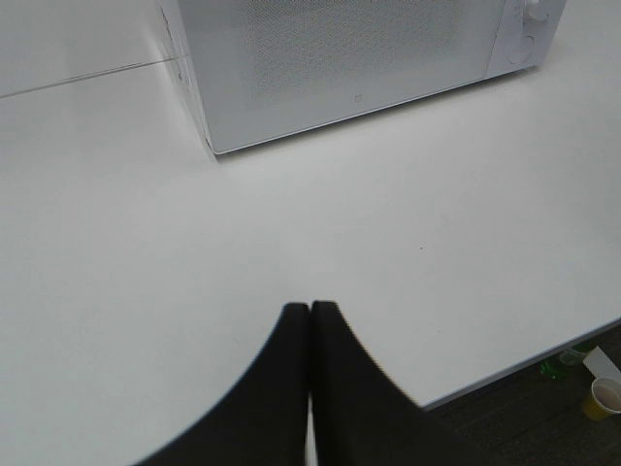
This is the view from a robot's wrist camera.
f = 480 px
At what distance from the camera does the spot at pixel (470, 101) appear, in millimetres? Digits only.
599
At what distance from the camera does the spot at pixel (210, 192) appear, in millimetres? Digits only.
509
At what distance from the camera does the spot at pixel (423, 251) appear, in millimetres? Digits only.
447
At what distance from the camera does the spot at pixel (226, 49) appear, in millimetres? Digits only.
429
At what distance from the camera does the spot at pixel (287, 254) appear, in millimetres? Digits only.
450
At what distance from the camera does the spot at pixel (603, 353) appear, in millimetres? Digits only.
1162
